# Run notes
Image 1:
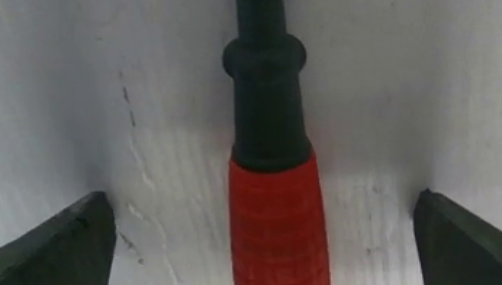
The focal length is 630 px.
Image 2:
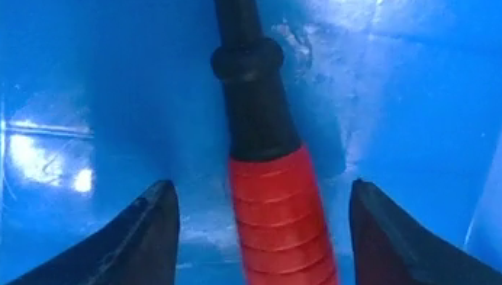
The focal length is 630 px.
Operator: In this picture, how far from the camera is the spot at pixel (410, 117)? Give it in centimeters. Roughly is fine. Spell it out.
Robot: seventeen centimetres
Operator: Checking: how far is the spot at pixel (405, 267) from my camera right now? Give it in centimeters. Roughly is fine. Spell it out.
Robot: nine centimetres
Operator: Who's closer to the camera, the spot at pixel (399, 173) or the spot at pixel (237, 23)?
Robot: the spot at pixel (237, 23)
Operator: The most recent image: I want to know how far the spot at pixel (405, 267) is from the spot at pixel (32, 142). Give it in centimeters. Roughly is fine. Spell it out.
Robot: ten centimetres
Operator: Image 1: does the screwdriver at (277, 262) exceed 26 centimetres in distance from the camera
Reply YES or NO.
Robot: NO
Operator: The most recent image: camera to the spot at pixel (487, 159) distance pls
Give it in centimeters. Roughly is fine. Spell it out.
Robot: eighteen centimetres
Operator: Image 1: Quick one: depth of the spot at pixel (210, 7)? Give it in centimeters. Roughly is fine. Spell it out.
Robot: thirteen centimetres
